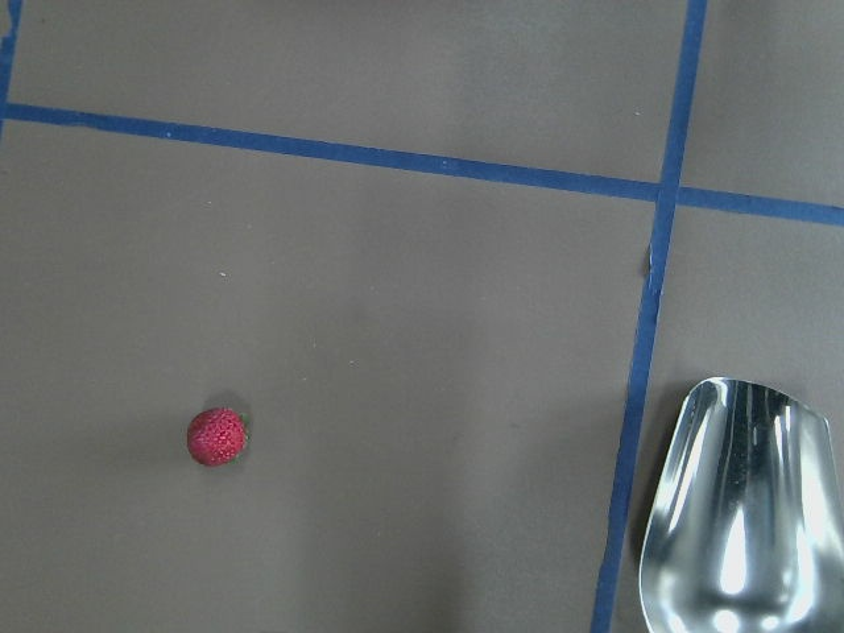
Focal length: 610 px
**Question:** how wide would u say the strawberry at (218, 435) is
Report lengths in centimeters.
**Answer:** 3.1 centimeters

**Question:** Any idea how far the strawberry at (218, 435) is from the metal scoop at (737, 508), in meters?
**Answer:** 0.273 meters

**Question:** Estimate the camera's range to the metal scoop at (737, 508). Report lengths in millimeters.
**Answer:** 311 millimeters

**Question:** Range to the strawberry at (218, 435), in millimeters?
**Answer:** 327 millimeters

